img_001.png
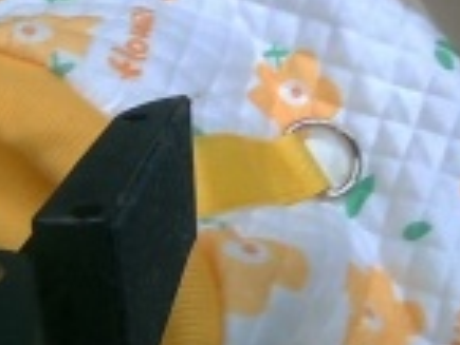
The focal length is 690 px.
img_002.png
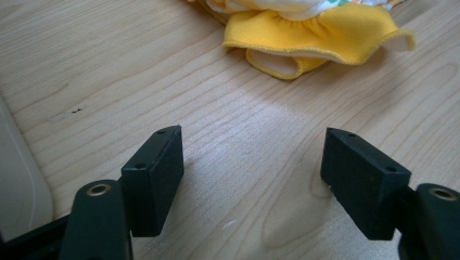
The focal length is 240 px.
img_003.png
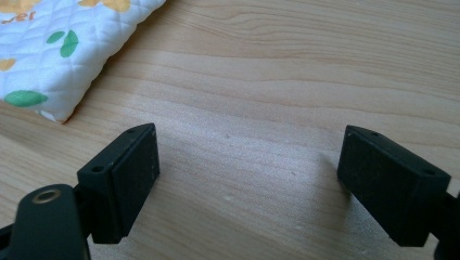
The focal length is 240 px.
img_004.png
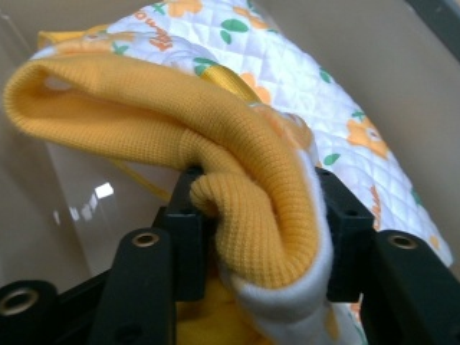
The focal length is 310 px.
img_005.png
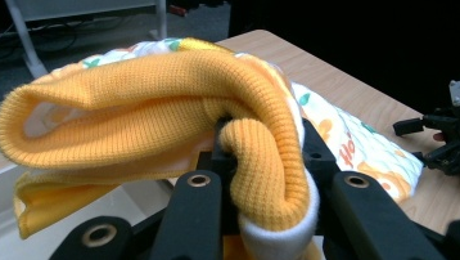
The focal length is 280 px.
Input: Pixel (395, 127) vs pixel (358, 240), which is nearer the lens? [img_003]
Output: Pixel (358, 240).
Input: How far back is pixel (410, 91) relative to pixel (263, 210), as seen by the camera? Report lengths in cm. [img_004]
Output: 8.2 cm.
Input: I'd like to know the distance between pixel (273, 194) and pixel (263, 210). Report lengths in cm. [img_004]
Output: 0.6 cm.
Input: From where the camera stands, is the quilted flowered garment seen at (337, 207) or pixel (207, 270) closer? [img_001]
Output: Pixel (207, 270).
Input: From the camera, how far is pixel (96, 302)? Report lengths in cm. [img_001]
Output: 7.4 cm.
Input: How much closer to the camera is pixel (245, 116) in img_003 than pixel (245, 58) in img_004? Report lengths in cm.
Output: 5.2 cm.
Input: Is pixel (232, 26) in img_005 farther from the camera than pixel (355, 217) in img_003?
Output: Yes.
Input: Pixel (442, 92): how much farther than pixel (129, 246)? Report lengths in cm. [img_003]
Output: 3.2 cm.
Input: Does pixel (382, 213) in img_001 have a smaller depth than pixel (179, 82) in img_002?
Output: No.
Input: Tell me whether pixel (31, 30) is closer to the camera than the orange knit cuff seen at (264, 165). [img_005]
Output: No.
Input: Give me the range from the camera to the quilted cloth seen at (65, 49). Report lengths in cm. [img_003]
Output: 10.1 cm.
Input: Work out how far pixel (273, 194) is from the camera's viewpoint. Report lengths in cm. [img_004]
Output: 8.2 cm.
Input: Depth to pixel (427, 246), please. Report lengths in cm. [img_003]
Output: 8.3 cm.
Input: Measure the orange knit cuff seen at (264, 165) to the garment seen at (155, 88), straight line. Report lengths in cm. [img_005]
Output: 4.5 cm.
